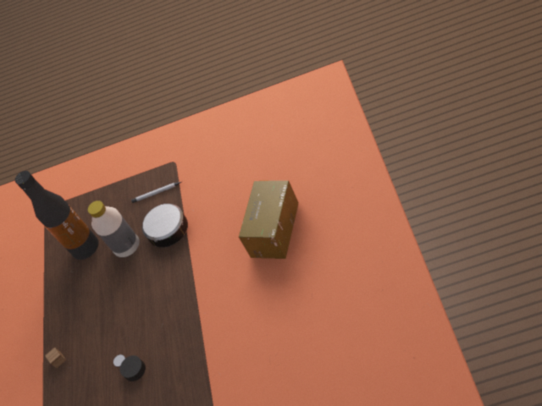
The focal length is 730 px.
Say whether the box at [268, 219] is located less than 250 centimetres from the camera that shot this.
yes
Say whether the can at [165, 225] is located less than 60 centimetres from the camera that shot this.
no
Say whether the spot at pixel [74, 202] is located less than 200 centimetres from the camera that shot this.
yes
Say whether the bottle at [58, 218] is located less than 82 centimetres from the camera that shot this.
no
